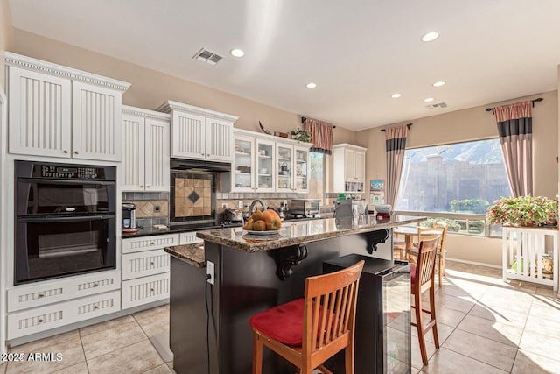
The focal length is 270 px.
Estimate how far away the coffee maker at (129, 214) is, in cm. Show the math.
Edges: (128, 202), (129, 229)
True size ~ 31.7 cm
Size in the image = sqrt((129 - 128)**2 + (229 - 202)**2) = 27 px
Distance = focal length * true size / size in the image = 270 * 31.7 / 27 = 317.0 cm
